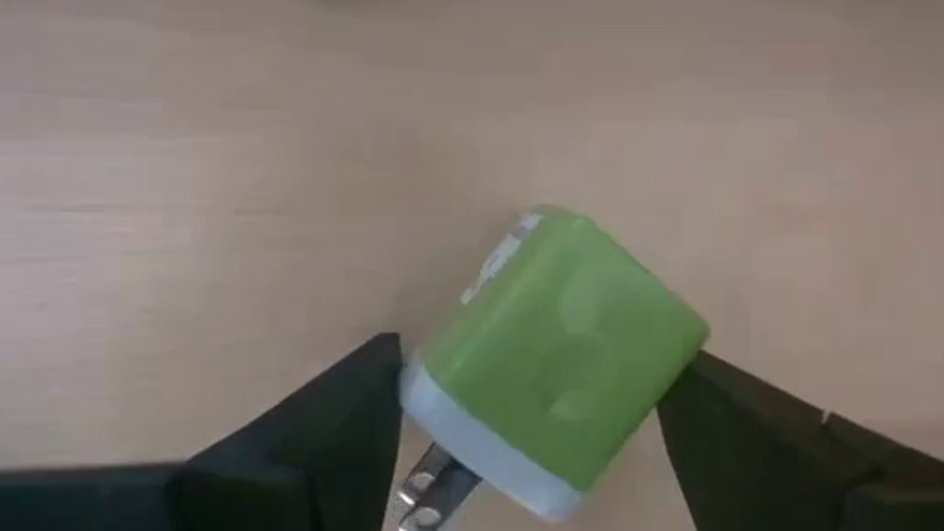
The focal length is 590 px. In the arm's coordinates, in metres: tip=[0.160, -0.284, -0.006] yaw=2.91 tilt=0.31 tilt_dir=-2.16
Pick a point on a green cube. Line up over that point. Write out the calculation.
Green cube: at (553, 344)
Spot straight below the gripper: (535, 380)
Gap right in the picture ~ -0.002 m
Gap up in the picture ~ 0.011 m
Picture right, in the arm's axes = (cos(yaw), sin(yaw)) = (cos(2.91), sin(2.91)) = (-0.973, 0.230)
Picture up, in the arm's axes = (-sin(yaw), cos(yaw)) = (-0.230, -0.973)
Move = gap right * picture right + gap up * picture up = -0.002 * (-0.973, 0.230) + 0.011 * (-0.230, -0.973) = (-0.001, -0.011) m
Goal = tip + move = (0.160, -0.284) + (-0.001, -0.011) = (0.159, -0.295) m
Length of the move = sqrt((-0.001)**2 + (-0.011)**2) = 0.011 m
Already lined up (within 0.02 m)? 0.011 < 0.02, so yes
